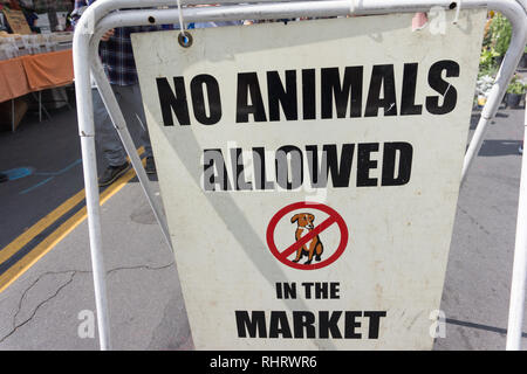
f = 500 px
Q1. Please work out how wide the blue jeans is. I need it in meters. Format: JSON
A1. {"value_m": 0.41}

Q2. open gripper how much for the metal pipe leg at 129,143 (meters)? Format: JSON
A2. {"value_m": 0.02}

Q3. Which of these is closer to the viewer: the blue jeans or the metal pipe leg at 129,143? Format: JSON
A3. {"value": "metal pipe leg"}

